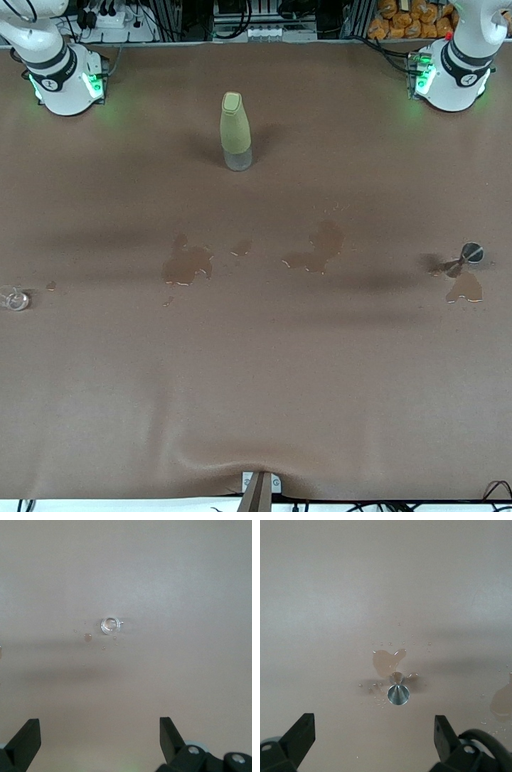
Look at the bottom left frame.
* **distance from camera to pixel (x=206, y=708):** 67.1 cm
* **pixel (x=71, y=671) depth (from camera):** 62.3 cm
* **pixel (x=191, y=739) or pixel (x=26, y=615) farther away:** Pixel (x=191, y=739)
